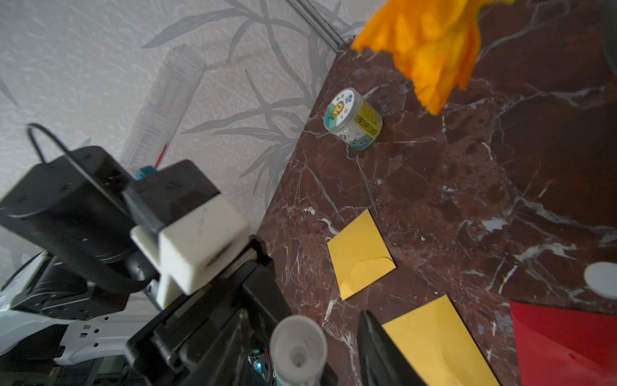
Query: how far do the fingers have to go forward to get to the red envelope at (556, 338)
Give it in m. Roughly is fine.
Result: 0.05
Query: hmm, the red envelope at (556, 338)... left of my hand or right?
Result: right
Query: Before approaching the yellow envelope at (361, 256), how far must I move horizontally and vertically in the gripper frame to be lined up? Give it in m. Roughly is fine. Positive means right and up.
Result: 0.10, -0.16
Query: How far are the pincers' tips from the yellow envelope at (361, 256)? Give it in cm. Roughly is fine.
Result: 30
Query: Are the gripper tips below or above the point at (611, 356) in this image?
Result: above
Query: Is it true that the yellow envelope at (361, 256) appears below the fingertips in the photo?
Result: no
